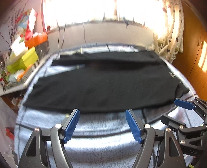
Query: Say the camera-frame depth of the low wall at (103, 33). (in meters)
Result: 0.591 m.
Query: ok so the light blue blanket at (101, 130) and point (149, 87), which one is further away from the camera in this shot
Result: Point (149, 87).
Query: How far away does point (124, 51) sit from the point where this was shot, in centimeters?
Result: 41.9 cm.
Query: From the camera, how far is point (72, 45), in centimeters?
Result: 62.5 cm.
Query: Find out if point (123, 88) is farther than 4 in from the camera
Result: Yes.
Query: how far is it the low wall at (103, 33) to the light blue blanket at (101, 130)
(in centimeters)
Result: 73.3 cm.
